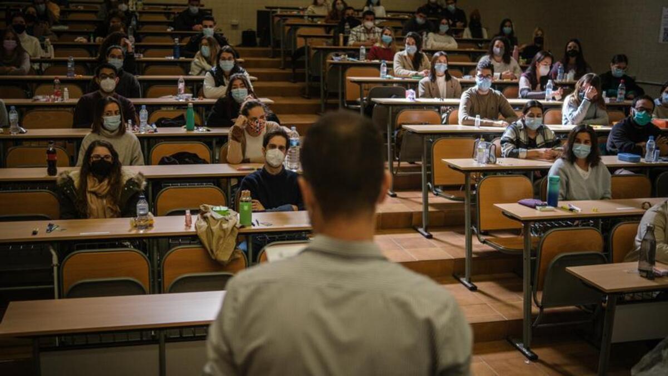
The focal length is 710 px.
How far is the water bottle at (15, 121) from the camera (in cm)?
633.2
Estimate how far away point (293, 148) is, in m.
5.570
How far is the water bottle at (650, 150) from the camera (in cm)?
630.1
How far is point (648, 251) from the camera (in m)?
3.967
